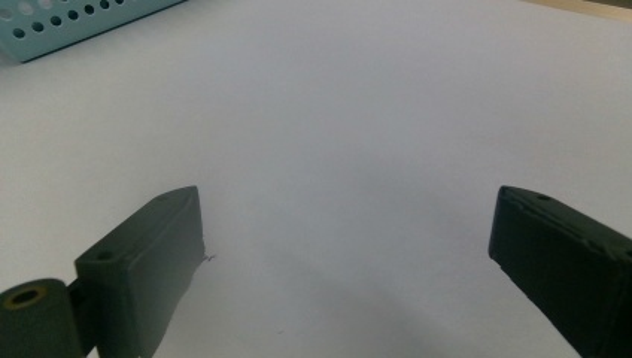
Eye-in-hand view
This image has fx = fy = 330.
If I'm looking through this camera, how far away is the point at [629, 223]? Around 16.0 centimetres.
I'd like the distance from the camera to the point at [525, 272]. That's 8.1 centimetres.
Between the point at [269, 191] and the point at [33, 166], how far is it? Best guess: 15.0 centimetres.
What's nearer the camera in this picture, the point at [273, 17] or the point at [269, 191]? The point at [269, 191].
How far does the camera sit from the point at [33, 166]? The camera is 19.9 centimetres from the point at [33, 166].
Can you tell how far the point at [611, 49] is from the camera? I'd say 26.6 centimetres.
